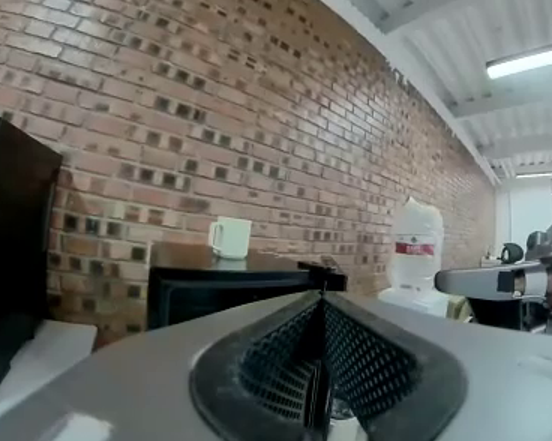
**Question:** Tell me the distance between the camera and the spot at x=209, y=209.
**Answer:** approximately 79.2 cm

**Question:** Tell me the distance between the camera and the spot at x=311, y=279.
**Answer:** approximately 52.8 cm

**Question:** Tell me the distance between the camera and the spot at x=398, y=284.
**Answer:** approximately 104.7 cm

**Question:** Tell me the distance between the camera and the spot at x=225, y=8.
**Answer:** approximately 71.0 cm

